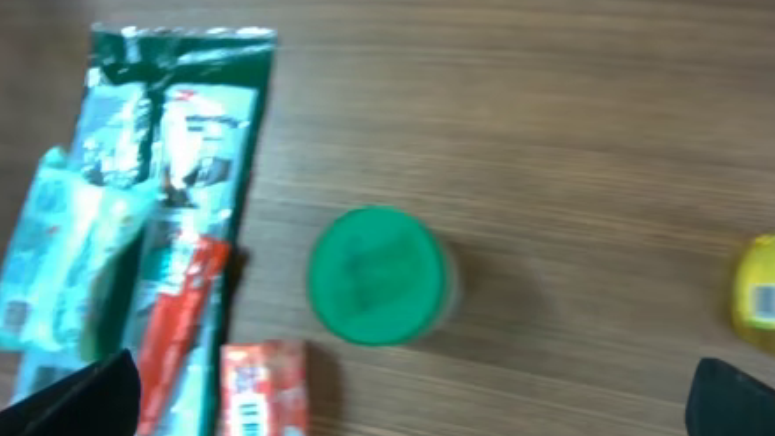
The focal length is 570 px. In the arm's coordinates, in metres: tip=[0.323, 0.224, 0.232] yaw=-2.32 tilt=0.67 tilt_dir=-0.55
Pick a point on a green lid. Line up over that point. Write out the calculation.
Green lid: pixel (376, 262)
Going straight down, the gripper lands at: (480, 329)
Gap right in the image ≈ -0.043 m
Gap up in the image ≈ 0.033 m
Image right, in the arm's axes = (cos(yaw), sin(yaw)) = (cos(-2.32), sin(-2.32)) = (-0.681, -0.732)
Image up, in the arm's axes = (-sin(yaw), cos(yaw)) = (0.732, -0.681)
Move = gap right × image right + gap up × image up = -0.043 × (-0.681, -0.732) + 0.033 × (0.732, -0.681) = (0.053, 0.009) m
New position = tip + move = (0.323, 0.224) + (0.053, 0.009) = (0.376, 0.233) m
Distance to move = √(0.053² + 0.009²) = 0.054 m
Lined up to begin with (within 0.02 m)? 0.054 ≥ 0.02, so no
